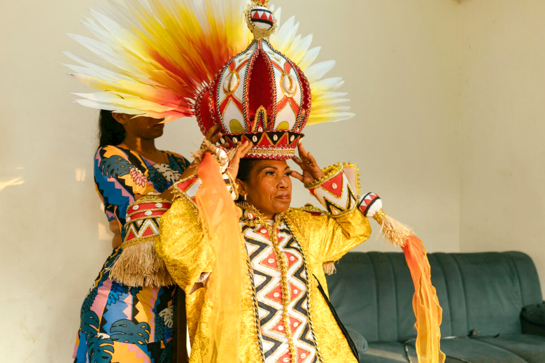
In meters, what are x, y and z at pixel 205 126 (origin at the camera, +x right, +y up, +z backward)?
(-0.22, 0.18, -1.63)

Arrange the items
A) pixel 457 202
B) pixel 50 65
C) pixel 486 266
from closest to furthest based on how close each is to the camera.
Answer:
pixel 50 65 → pixel 486 266 → pixel 457 202

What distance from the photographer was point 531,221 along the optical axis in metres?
3.71

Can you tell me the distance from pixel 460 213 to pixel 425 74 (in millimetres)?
1226

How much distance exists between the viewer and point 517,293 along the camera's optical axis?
352 cm

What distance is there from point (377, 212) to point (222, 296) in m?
0.72

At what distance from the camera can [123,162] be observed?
5.65ft

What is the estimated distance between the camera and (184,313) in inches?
62.1

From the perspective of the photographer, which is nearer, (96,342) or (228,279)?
(228,279)

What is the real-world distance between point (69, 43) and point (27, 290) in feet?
4.12

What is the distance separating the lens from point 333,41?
3506 mm

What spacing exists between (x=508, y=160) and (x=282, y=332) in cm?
304

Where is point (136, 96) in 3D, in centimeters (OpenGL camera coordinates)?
(-42, 27, -154)

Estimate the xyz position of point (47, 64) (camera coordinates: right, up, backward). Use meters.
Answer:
(-1.13, 0.59, -2.48)

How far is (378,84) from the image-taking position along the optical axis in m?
3.75

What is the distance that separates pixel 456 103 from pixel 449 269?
155 centimetres

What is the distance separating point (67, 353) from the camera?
8.33 feet

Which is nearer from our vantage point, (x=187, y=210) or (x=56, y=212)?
(x=187, y=210)

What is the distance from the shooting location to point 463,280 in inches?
134

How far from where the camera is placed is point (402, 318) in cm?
314

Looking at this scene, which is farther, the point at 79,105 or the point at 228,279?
the point at 79,105

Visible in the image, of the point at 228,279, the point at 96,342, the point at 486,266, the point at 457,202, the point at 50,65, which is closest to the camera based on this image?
the point at 228,279

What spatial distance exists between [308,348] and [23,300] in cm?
159
